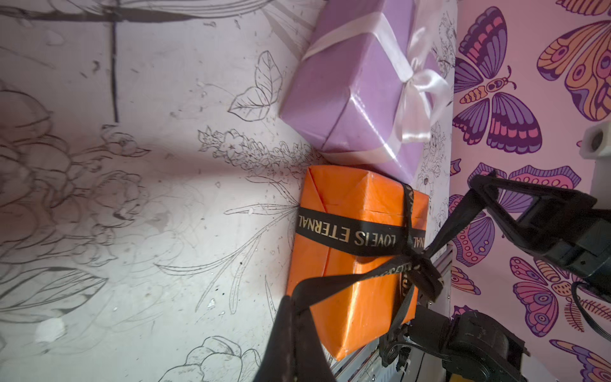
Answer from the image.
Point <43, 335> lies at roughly 11.3 centimeters from the camera.
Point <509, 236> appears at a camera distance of 24.6 centimeters.
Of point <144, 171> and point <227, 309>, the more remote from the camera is point <227, 309>.
